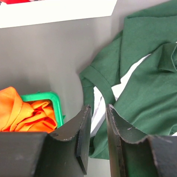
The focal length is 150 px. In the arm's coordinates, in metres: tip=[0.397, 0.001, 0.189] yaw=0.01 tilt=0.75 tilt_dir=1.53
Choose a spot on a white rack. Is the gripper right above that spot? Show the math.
White rack: pixel (50, 10)
Going straight down, the gripper lands at: (95, 88)
Offset right in the picture ≈ -0.073 m
Offset up in the picture ≈ 0.135 m
Picture right, in the arm's axes = (cos(yaw), sin(yaw)) = (cos(0.01), sin(0.01)) = (1.000, 0.010)
Picture up, in the arm's axes = (-sin(yaw), cos(yaw)) = (-0.010, 1.000)
Move = offset right · picture right + offset up · picture up = -0.073 · (1.000, 0.010) + 0.135 · (-0.010, 1.000) = (-0.074, 0.134) m
Target = tip + move = (0.397, 0.001) + (-0.074, 0.134) = (0.323, 0.135) m
Distance to move = √((-0.074)² + 0.134²) = 0.153 m
Lined up (within 0.02 m)? 0.153 ≥ 0.02, so no
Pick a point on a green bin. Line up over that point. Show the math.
Green bin: pixel (56, 102)
Going straight down, the gripper lands at: (95, 88)
Offset right in the picture ≈ -0.070 m
Offset up in the picture ≈ -0.017 m
Picture right, in the arm's axes = (cos(yaw), sin(yaw)) = (cos(0.01), sin(0.01)) = (1.000, 0.010)
Picture up, in the arm's axes = (-sin(yaw), cos(yaw)) = (-0.010, 1.000)
Move = offset right · picture right + offset up · picture up = -0.070 · (1.000, 0.010) + (-0.017) · (-0.010, 1.000) = (-0.070, -0.018) m
Target = tip + move = (0.397, 0.001) + (-0.070, -0.018) = (0.327, -0.017) m
Distance to move = √((-0.070)² + (-0.018)²) = 0.072 m
Already lined up (within 0.02 m)? 0.072 ≥ 0.02, so no
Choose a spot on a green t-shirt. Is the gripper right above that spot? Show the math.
Green t-shirt: pixel (154, 93)
Going straight down, the gripper lands at: (95, 88)
Offset right in the picture ≈ 0.119 m
Offset up in the picture ≈ -0.006 m
Picture right, in the arm's axes = (cos(yaw), sin(yaw)) = (cos(0.01), sin(0.01)) = (1.000, 0.010)
Picture up, in the arm's axes = (-sin(yaw), cos(yaw)) = (-0.010, 1.000)
Move = offset right · picture right + offset up · picture up = 0.119 · (1.000, 0.010) + (-0.006) · (-0.010, 1.000) = (0.119, -0.005) m
Target = tip + move = (0.397, 0.001) + (0.119, -0.005) = (0.516, -0.004) m
Distance to move = √(0.119² + (-0.005)²) = 0.119 m
Lined up (within 0.02 m)? 0.119 ≥ 0.02, so no
